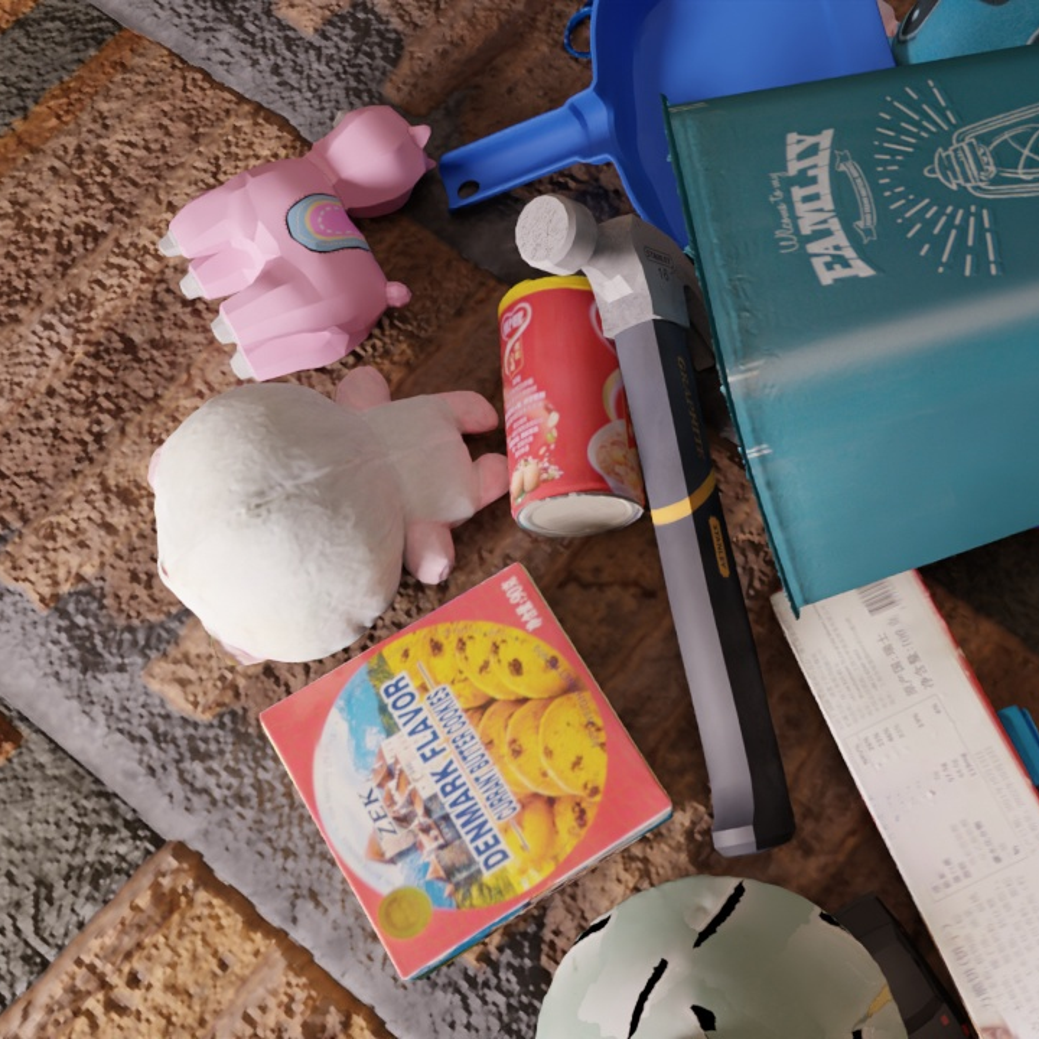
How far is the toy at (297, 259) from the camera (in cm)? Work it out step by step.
Edge pixels: (186, 297), (431, 161)
Physical span ≈ 15.1 cm
Span in pixels = √((431 - 186)² + (297 - 161)²) = 280 px
Focal length ≈ 1320 px
Distance = focal length × physical span / span in pixels = 1320 × 15.1 / 280 = 71.2 cm
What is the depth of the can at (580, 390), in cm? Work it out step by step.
Edge pixels: (542, 277), (582, 536)
Physical span ≈ 13.4 cm
Span in pixels = √((582 - 542)² + (536 - 277)²) = 262 px
Distance = focal length × physical span / span in pixels = 1320 × 13.4 / 262 = 67.5 cm
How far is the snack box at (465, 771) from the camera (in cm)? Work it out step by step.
Edge pixels: (331, 850), (602, 689)
Physical span ≈ 15.0 cm
Span in pixels = √((602 - 331)² + (850 - 689)²) = 315 px
Distance = focal length × physical span / span in pixels = 1320 × 15.0 / 315 = 62.9 cm
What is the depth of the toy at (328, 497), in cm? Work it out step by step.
Edge pixels: (147, 479), (508, 479)
Physical span ≈ 17.7 cm
Span in pixels = 508 - 147 = 361 px
Distance = focal length × physical span / span in pixels = 1320 × 17.7 / 361 = 64.7 cm
